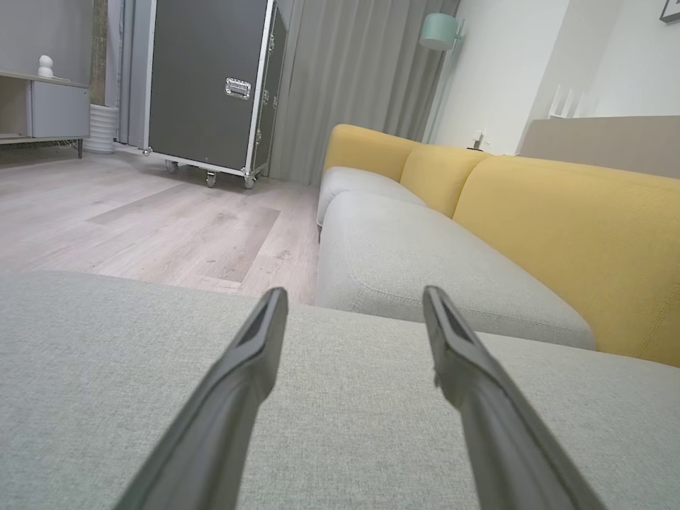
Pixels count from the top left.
The actual distance between the spot at pixel <641, 386> and the spot at pixel <97, 270> is close to 1.362 meters.
The distance separating the spot at pixel <180, 389> and the spot at pixel <165, 85> is roughly 2.595 meters.
The camera sees the spot at pixel <641, 386> at a depth of 0.409 meters.
By my estimate, the spot at pixel <278, 239> is 1.825 meters from the camera.
